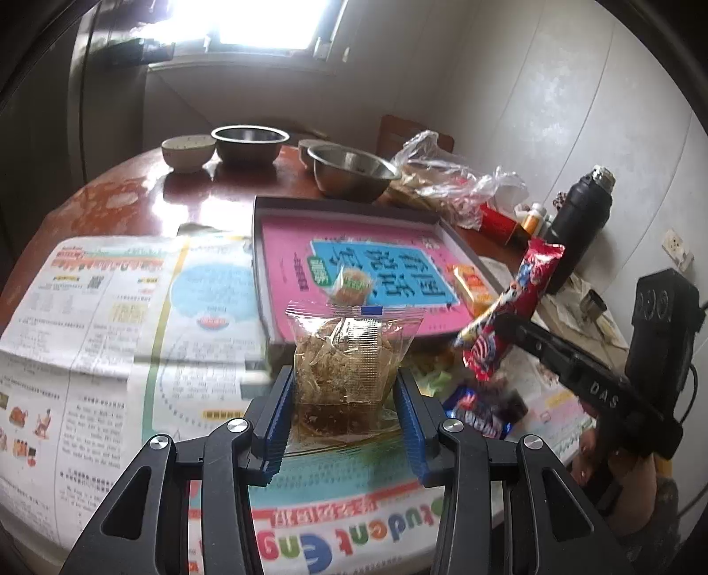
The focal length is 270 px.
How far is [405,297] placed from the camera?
29.6 centimetres

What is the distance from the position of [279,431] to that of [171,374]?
14.2 cm

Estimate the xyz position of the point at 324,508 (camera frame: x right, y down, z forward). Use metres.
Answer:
(-0.016, 0.133, 0.141)

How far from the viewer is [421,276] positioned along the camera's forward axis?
1.109 ft

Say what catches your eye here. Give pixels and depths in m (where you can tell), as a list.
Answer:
- clear snack pouch [351,353]
- pink tray [282,345]: 0.177 m

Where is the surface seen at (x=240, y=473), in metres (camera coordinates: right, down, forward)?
(-0.030, 0.047, 0.060)

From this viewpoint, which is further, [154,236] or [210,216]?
[210,216]

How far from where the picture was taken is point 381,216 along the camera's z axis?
39.5 centimetres

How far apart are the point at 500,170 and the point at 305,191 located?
356mm

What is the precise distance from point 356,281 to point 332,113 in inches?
49.94

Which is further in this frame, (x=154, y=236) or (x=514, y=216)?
(x=514, y=216)

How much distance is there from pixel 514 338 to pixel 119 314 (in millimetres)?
326

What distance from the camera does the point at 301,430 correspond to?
106 mm

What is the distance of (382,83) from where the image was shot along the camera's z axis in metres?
1.049

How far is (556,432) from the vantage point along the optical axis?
0.742 ft

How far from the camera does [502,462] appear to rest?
6.1cm

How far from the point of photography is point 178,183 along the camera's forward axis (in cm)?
37.3

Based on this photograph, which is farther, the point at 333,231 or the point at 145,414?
the point at 333,231
